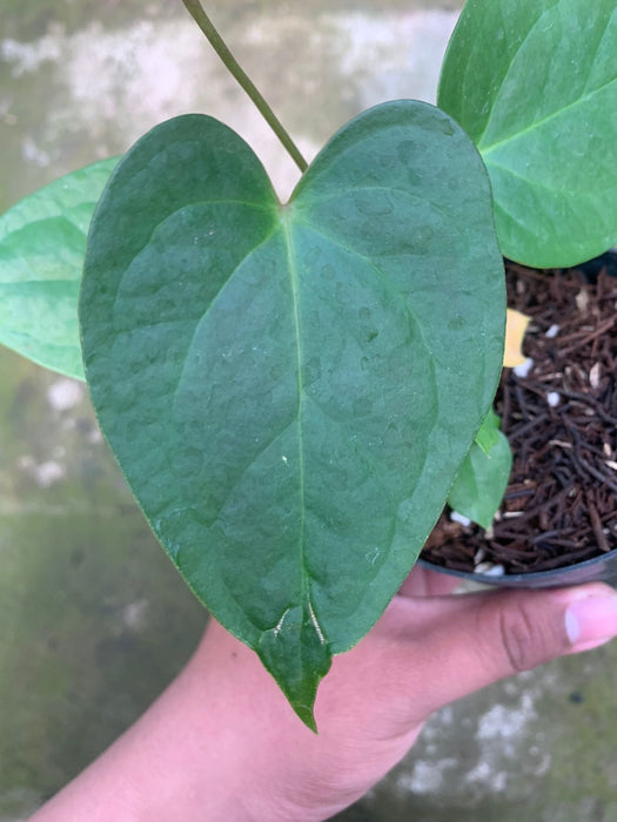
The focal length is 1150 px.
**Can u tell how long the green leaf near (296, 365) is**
About 0.16 meters.

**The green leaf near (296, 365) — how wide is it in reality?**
About 0.11 meters.

